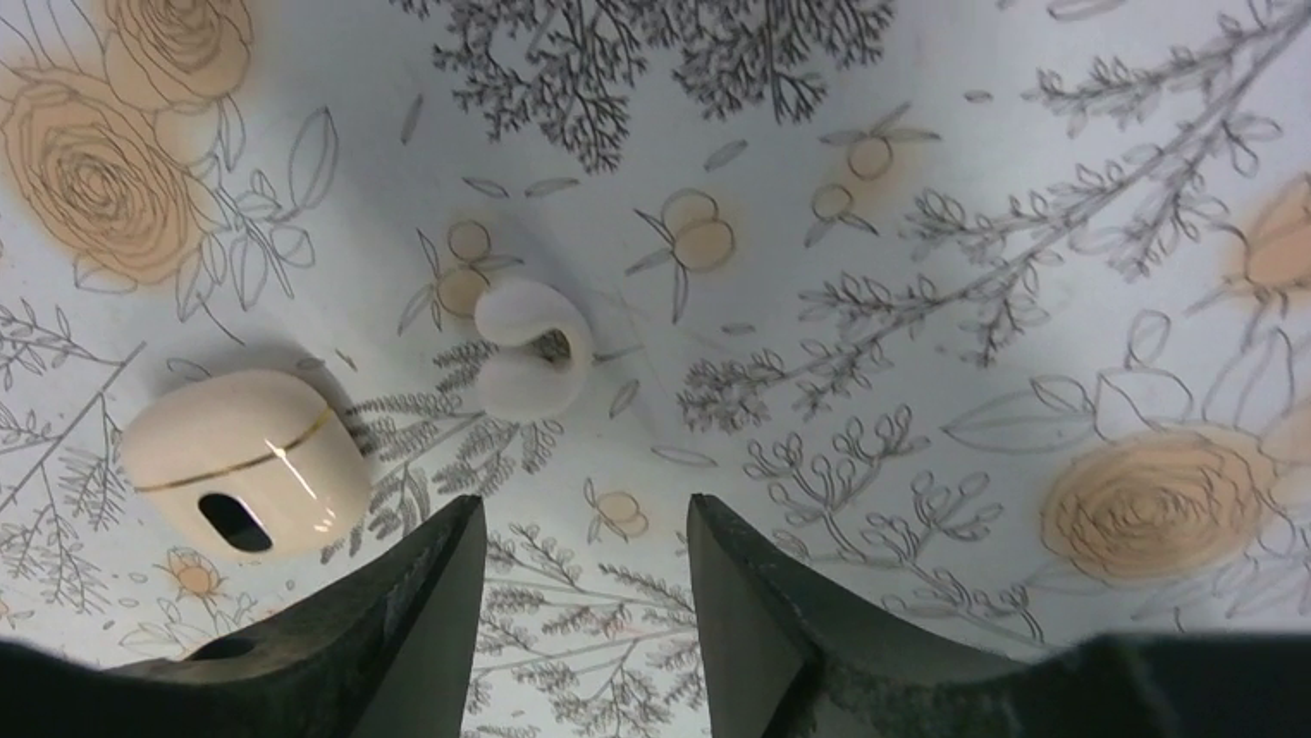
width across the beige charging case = 46 mm.
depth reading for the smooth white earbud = 156 mm.
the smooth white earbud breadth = 20 mm.
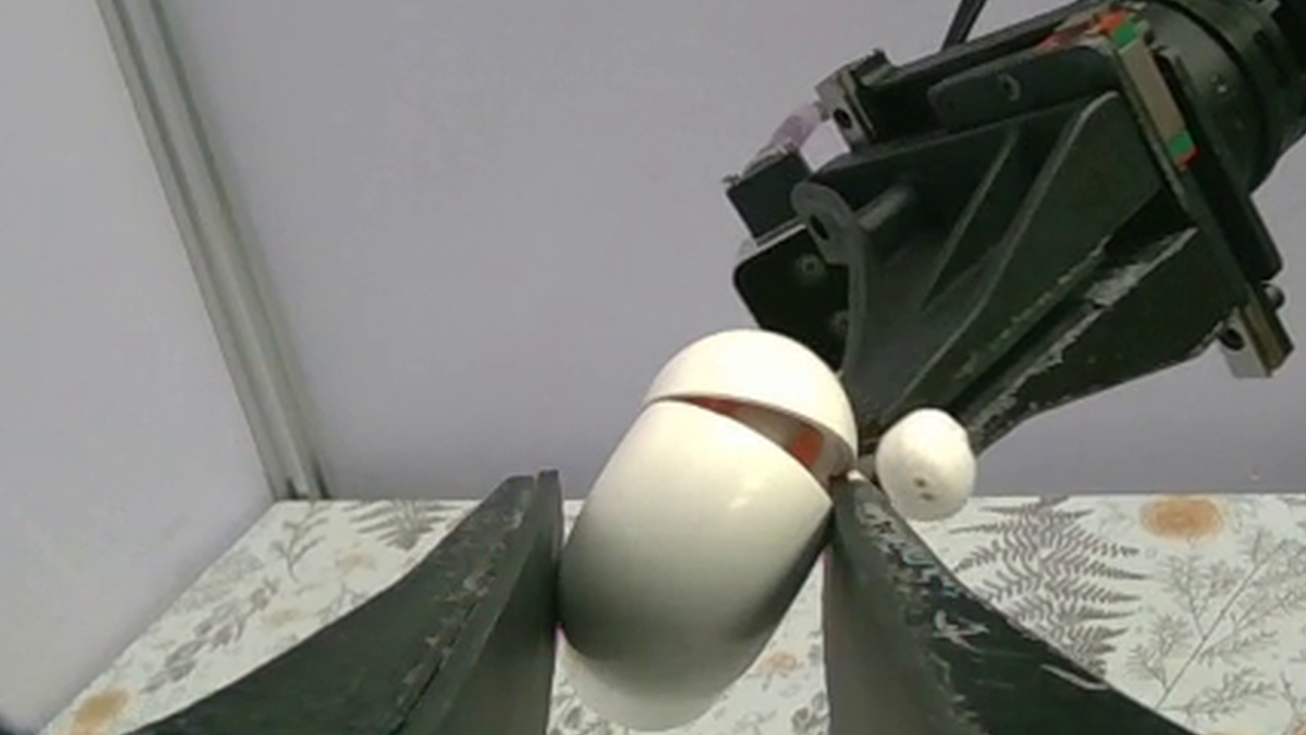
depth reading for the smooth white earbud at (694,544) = 126 mm.
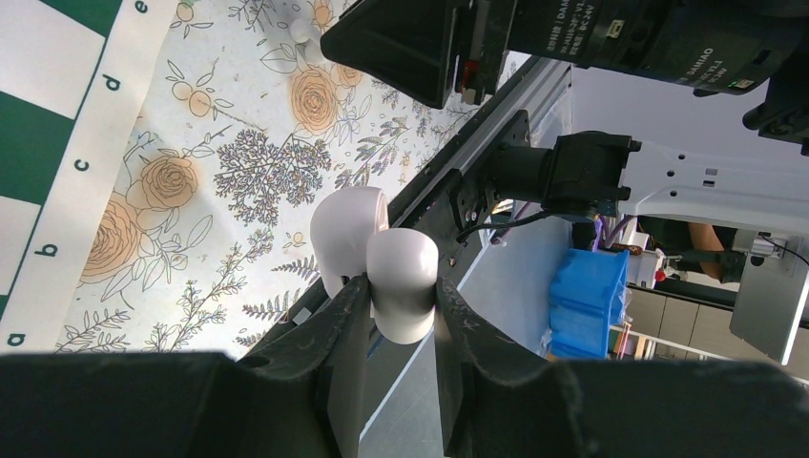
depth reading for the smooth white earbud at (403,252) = 125 mm.
